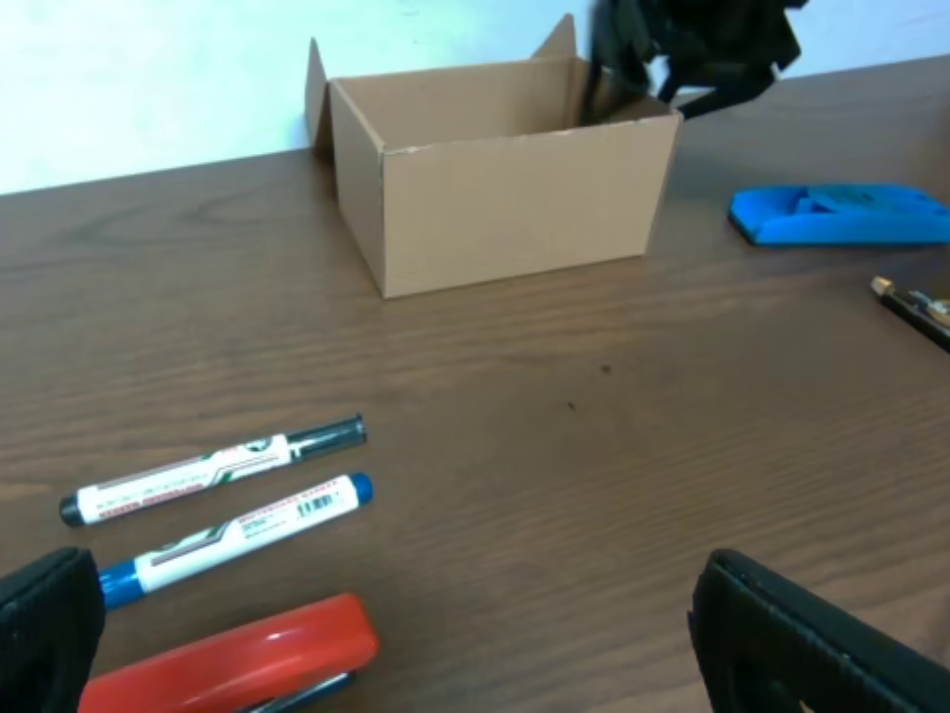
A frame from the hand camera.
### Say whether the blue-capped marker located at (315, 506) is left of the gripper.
yes

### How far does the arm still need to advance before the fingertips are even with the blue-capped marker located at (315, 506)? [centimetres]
14.9 cm

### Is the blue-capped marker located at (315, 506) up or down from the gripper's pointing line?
down

